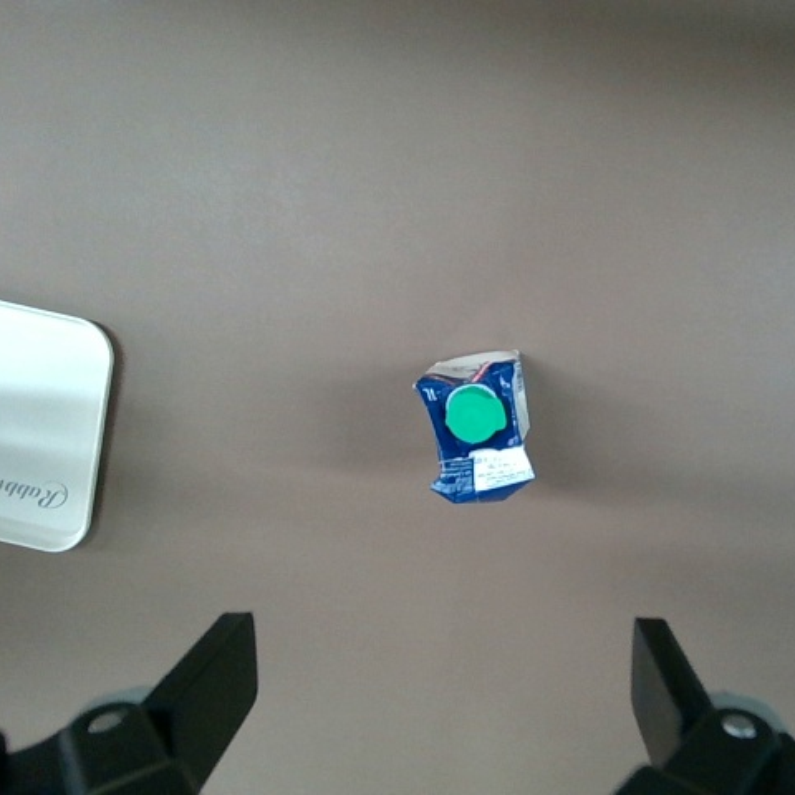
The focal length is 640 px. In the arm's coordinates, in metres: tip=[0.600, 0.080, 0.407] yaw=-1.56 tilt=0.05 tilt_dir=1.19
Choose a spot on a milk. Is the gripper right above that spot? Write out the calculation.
Milk: pixel (476, 431)
Spot straight below the gripper: (487, 464)
Gap right in the image ≈ -0.006 m
Gap up in the image ≈ 0.021 m
Image right, in the arm's axes = (cos(yaw), sin(yaw)) = (cos(-1.56), sin(-1.56)) = (0.011, -1.000)
Image up, in the arm's axes = (-sin(yaw), cos(yaw)) = (1.000, 0.011)
Move = gap right × image right + gap up × image up = -0.006 × (0.011, -1.000) + 0.021 × (1.000, 0.011) = (0.021, 0.006) m
New position = tip + move = (0.600, 0.080) + (0.021, 0.006) = (0.621, 0.086) m
Length of the move = √(0.021² + 0.006²) = 0.022 m
Lined up (within 0.02 m)? 0.022 ≥ 0.02, so no
